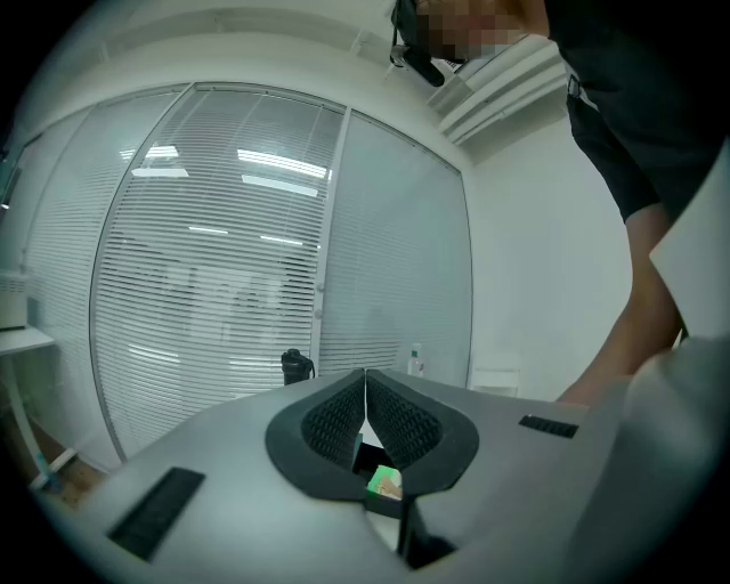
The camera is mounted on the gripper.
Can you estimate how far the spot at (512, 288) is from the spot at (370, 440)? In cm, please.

132.8 centimeters

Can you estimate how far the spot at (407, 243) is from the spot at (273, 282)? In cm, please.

70.6 centimeters

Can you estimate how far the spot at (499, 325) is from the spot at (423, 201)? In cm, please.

104.7 centimeters

